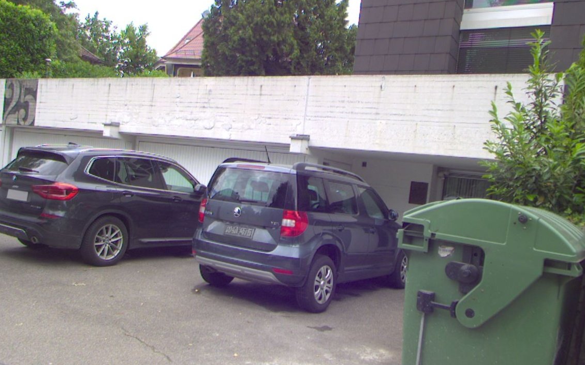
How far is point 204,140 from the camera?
38.8 ft

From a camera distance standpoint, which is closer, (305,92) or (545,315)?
(545,315)

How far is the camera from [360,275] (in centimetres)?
672

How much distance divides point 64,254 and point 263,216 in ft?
12.8

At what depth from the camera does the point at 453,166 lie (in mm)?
10797

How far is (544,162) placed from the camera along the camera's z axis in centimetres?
464

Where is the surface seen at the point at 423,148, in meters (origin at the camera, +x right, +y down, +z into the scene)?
(2.24, -0.56, 8.84)

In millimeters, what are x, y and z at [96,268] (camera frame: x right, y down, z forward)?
(-2749, 1154, 7048)

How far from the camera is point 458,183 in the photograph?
11403 mm

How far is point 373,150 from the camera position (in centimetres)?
928

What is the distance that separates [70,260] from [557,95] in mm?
6493

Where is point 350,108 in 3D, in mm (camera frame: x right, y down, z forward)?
(1060, -1314, 9560)

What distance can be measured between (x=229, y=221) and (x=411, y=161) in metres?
5.83

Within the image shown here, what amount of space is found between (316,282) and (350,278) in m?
0.96

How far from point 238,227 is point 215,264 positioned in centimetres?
52

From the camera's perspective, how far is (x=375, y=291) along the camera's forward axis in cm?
765

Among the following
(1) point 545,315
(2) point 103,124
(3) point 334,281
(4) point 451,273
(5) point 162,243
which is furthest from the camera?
(2) point 103,124

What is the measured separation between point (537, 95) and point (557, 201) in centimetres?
105

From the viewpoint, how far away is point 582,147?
14.2 ft

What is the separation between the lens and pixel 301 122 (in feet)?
32.9

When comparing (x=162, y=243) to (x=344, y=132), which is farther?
(x=344, y=132)

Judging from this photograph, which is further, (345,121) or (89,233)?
(345,121)

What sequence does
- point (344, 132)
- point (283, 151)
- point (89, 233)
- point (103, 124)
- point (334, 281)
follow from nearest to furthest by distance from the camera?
point (334, 281), point (89, 233), point (344, 132), point (283, 151), point (103, 124)
